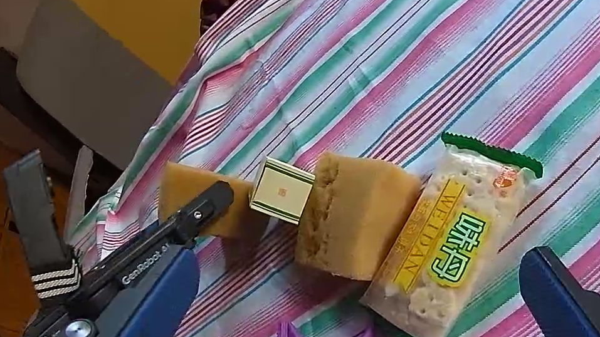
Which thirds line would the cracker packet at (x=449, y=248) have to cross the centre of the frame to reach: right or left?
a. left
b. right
a.
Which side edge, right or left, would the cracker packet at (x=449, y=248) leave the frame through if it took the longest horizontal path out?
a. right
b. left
b.
